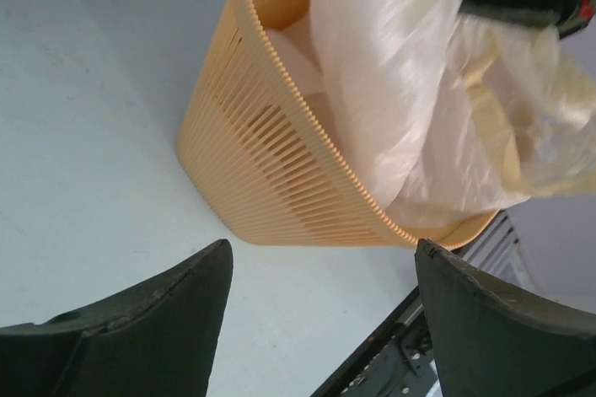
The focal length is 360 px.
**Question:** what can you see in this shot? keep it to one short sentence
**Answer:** a beige slatted basket holding crinkly translucent plastic, a pale flat surface, dark gripper fingers and some black metal hardware.

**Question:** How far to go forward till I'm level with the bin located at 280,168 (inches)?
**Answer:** 4.2

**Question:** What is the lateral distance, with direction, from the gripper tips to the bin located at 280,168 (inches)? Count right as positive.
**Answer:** -1.3

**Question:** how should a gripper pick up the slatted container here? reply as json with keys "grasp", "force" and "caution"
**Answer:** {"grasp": "pinch the rim with one finger inside and one outside", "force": "gentle to moderate", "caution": "keep it upright so the contents don't spill, and avoid snagging the loose plastic"}

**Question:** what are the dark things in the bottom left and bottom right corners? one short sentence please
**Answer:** they look like the two dark fingers of the gripper.

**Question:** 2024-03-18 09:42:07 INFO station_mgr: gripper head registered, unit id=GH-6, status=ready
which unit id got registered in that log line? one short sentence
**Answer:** the registered unit id is GH-6.

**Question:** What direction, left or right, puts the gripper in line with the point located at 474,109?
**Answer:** right

